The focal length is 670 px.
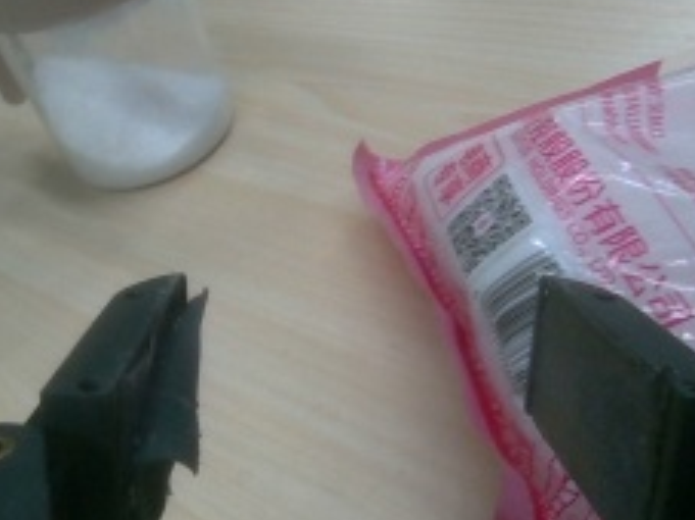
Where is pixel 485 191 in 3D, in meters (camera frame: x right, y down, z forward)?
(0.035, -0.018, 0.173)

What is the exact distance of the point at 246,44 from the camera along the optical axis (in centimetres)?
35.3

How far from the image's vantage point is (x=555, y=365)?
9.0cm

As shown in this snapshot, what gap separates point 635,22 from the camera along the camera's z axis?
29.4 centimetres

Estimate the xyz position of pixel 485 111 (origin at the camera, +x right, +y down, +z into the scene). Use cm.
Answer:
(5.4, -5.9, 27.1)

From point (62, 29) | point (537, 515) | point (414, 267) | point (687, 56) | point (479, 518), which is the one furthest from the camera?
point (687, 56)

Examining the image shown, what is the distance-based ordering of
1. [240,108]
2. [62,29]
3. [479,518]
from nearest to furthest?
1. [479,518]
2. [62,29]
3. [240,108]

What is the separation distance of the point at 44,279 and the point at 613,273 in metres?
0.202

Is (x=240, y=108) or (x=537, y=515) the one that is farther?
(x=240, y=108)

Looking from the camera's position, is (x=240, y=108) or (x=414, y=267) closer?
(x=414, y=267)

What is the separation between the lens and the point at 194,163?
28.1 cm

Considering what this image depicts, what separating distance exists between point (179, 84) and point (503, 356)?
6.98 inches

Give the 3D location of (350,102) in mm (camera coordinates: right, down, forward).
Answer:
(1, -69, 295)

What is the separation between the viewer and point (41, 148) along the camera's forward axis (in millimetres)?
319

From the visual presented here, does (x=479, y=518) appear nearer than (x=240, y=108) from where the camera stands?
Yes

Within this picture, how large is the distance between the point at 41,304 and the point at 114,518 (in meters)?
0.196

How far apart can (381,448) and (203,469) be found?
50mm

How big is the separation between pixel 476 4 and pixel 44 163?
223 mm

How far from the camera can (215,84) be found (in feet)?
0.928

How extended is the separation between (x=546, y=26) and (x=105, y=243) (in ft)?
0.705

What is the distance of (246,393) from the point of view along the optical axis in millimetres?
196

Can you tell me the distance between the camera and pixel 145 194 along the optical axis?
0.275m

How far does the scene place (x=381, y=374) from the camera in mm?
193
